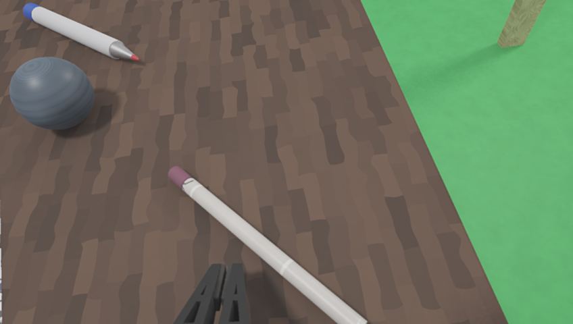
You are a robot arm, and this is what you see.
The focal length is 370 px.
What's the range from the camera to the pen at pixel [267, 250] in m? Digits only. 0.165
Quick one: depth of the ball at pixel [51, 93] in m? Digits only. 0.203
Camera distance of the spot at pixel [209, 21] in m? Digits only. 0.290
Which is the more distant of the spot at pixel [494, 308] and the marker at pixel [78, 32]? marker at pixel [78, 32]
